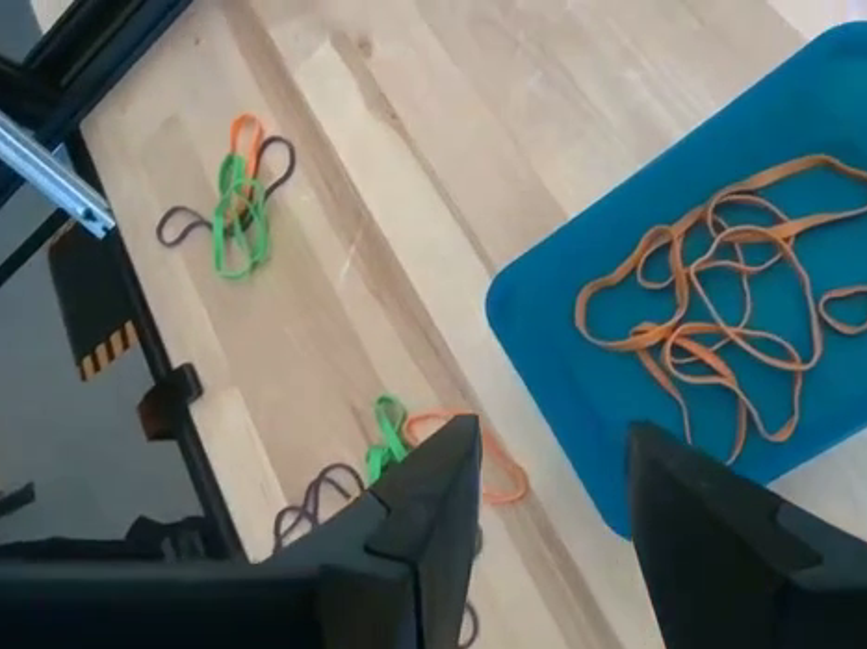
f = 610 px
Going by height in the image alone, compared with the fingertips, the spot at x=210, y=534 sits lower.
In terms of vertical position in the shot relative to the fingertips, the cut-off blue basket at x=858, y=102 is further up.
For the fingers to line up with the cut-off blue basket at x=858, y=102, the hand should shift 14 cm right.
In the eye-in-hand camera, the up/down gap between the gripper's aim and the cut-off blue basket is 6 cm up.
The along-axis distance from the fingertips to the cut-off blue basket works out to 17 cm.
